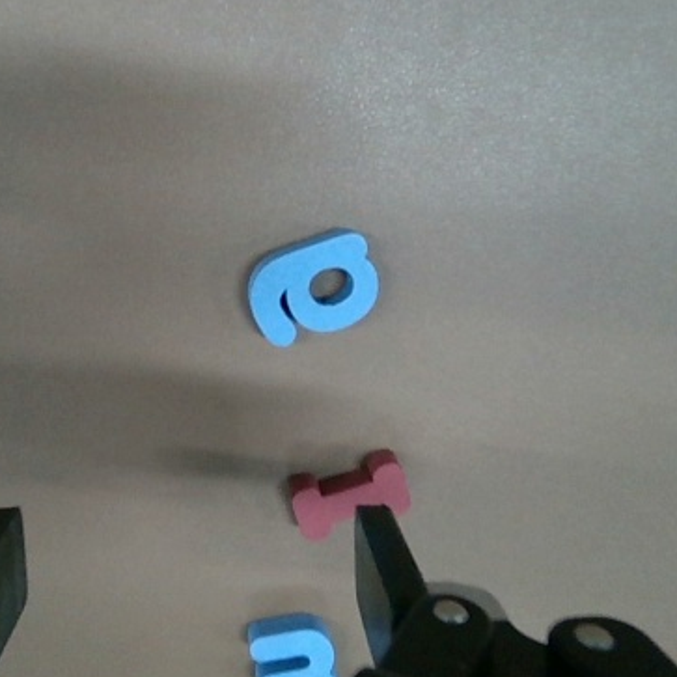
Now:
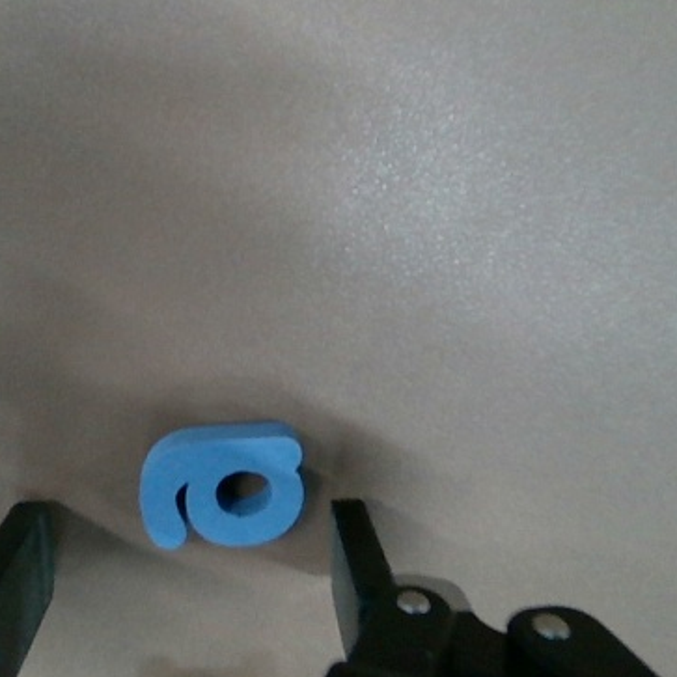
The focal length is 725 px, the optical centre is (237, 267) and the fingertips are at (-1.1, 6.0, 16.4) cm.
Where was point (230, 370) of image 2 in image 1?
[295, 198]
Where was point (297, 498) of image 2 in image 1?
[373, 279]
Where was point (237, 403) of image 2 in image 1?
[307, 222]
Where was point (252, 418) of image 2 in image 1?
[322, 229]
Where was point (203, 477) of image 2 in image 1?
[296, 281]
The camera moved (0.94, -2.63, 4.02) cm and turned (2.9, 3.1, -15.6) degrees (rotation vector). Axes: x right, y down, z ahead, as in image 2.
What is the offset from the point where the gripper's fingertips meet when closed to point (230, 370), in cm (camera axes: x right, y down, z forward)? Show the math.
Match in image 1: (295, 198)
Lens distortion: small
Without the rotation = (295, 198) rotated by (-2.9, -3.1, 15.6) degrees = (267, 247)
Disparity in y = 247 - 370 = -123 px
Pixels from centre = 247 - 267 = -20 px
Depth = (focal length * move down - pixels from centre * move ahead) / disparity = (725 * (-2.63) - (-20) * 4.02) / (-123) = (-1906.75 - (-80.4)) / (-123) = -1826.35 / (-123) = 14.8 cm
Right of the camera = (x - centre x) * depth / focal length = (230 - 237) * 14.8 / 725 = -0.1 cm
Down from the camera = (y - centre y) * depth / focal length = (370 - 267) * 14.8 / 725 = 2.1 cm
From the fingertips = (right, down, depth) - fingertips = (-0.1, 2.1, 14.8) - (-1.1, 6.0, 16.4) = (1.0, -3.9, -1.6) cm
Would the fingertips close on that exact spot? no
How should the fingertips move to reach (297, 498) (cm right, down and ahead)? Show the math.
Match in image 1: (373, 279)
Lens distortion: small
Without the rotation = (373, 279) rotated by (-2.9, -3.1, 15.6) degrees = (320, 346)
Disparity in y = 346 - 498 = -152 px
Pixels from centre = 346 - 267 = 79 px
Depth = (focal length * move down - pixels from centre * move ahead) / disparity = (725 * (-2.63) - 79 * 4.02) / (-152) = (-1906.75 - 317.58) / (-152) = -2224.33 / (-152) = 14.6 cm
Right of the camera = (x - centre x) * depth / focal length = (297 - 237) * 14.6 / 725 = 1.2 cm
Down from the camera = (y - centre y) * depth / focal length = (498 - 267) * 14.6 / 725 = 4.7 cm
From the fingertips = (right, down, depth) - fingertips = (1.2, 4.7, 14.6) - (-1.1, 6.0, 16.4) = (2.3, -1.3, -1.8) cm
Would the fingertips close on that exact spot? maybe
